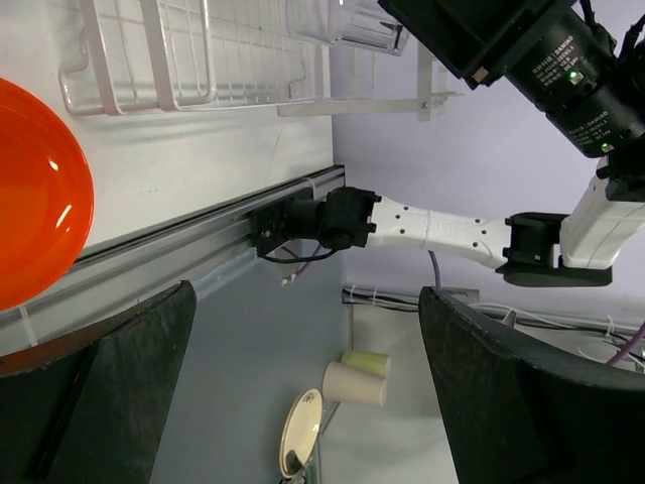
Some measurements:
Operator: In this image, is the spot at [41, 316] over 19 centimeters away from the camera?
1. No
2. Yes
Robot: 2
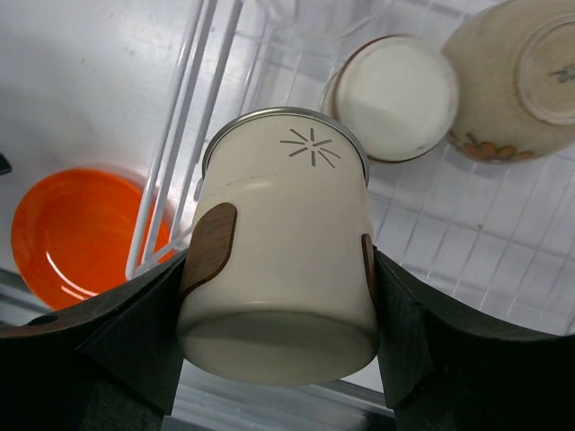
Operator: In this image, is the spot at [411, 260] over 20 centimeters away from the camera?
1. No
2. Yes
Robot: 2
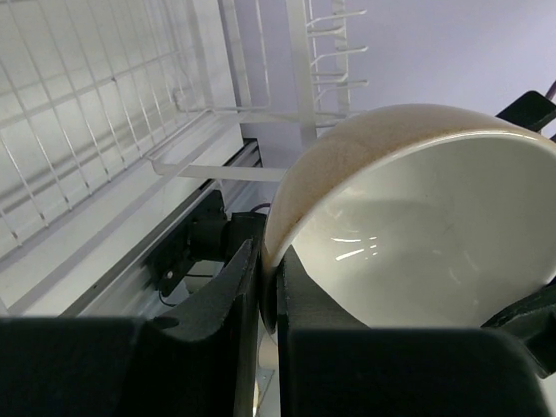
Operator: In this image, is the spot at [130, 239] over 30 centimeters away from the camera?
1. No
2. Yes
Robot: 2
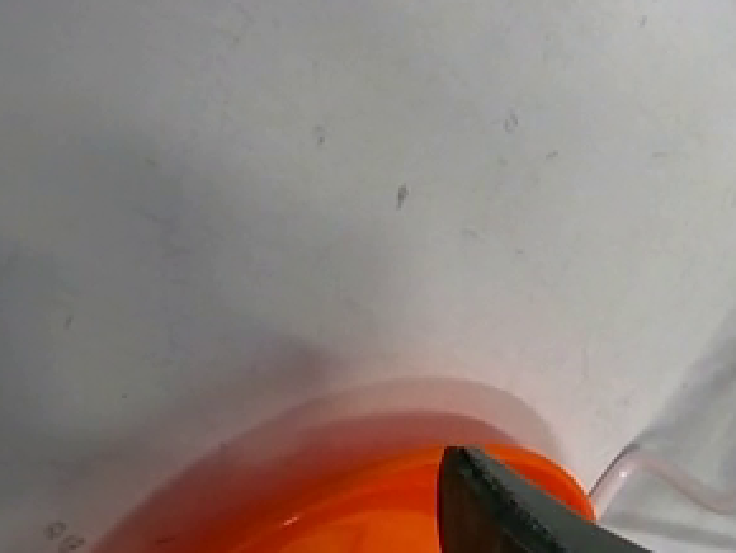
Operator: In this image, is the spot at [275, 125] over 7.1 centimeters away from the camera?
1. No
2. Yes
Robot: 2
